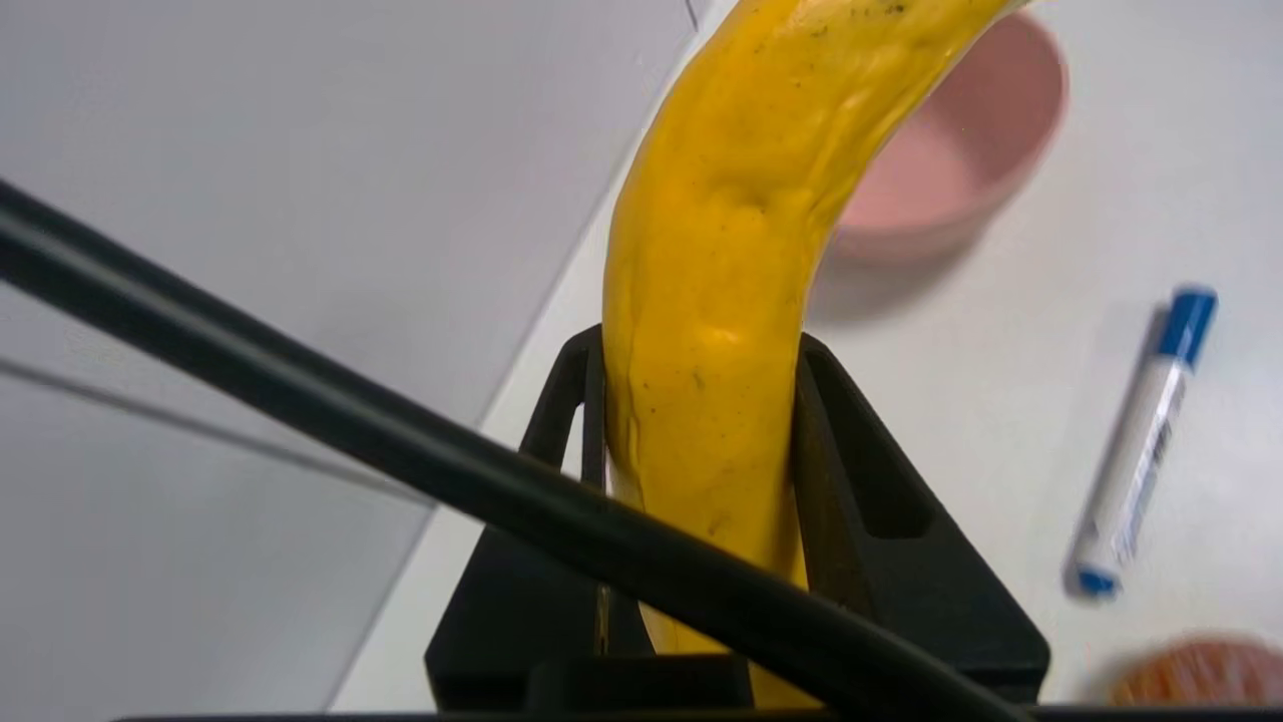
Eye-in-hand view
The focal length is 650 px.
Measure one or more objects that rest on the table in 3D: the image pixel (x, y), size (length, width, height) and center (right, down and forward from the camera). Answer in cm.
blue and white marker: [1107, 543]; [14.2, 1.9, 1.7]; [21.9, 3.4, 28.0] cm

